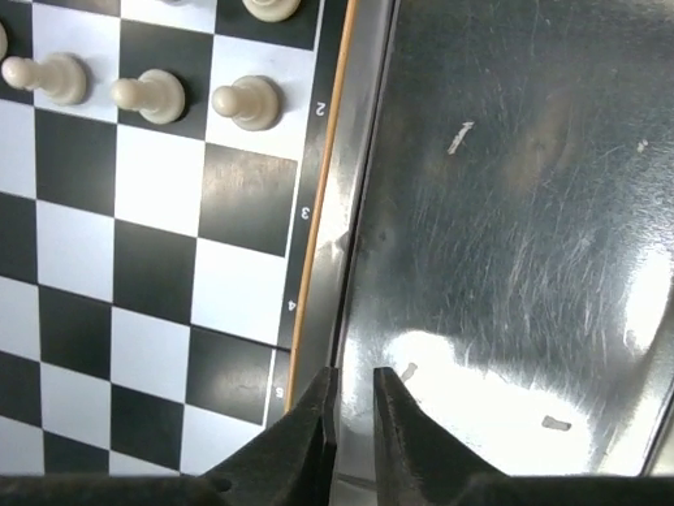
left or right of the gripper, the board at (53, 247)?

left

How far in front of the tool tip does the board at (53, 247) sit along the tool axis, ignoring sideways offset? Give it in centimetres. Roughly is fine. Digits only.

7

